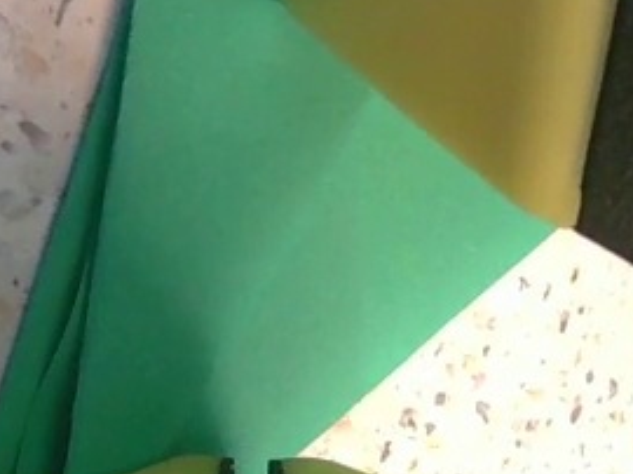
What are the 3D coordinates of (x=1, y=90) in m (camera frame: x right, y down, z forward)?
(-0.027, -0.012, 0.074)

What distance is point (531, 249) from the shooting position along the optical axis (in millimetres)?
128

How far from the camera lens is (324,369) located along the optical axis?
0.11 m

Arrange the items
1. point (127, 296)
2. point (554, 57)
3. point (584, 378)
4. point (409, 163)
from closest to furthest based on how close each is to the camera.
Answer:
1. point (554, 57)
2. point (127, 296)
3. point (409, 163)
4. point (584, 378)

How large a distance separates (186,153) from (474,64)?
0.03 meters

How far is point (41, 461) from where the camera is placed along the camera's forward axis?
0.09 meters

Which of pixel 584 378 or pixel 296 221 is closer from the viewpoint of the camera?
pixel 296 221

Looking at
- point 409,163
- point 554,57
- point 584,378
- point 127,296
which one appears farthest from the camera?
point 584,378

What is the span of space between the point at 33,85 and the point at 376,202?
0.145ft

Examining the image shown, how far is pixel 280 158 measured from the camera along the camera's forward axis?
0.10 metres

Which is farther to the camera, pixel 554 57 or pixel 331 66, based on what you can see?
pixel 331 66

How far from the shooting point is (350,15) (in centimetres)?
8.1

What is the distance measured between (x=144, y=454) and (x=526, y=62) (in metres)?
0.05

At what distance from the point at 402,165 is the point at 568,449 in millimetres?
63

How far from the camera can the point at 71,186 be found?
81 mm

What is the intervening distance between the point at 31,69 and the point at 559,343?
91 mm

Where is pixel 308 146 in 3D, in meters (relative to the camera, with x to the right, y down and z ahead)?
(-0.001, -0.010, 0.098)

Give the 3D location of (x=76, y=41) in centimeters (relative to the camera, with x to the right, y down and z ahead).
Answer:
(-2.1, -1.7, 7.8)

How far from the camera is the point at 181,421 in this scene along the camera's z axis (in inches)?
3.69

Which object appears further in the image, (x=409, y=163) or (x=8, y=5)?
(x=409, y=163)

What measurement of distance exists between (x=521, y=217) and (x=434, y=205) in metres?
0.02

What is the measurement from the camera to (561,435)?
144 millimetres

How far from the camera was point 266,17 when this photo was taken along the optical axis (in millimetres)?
90
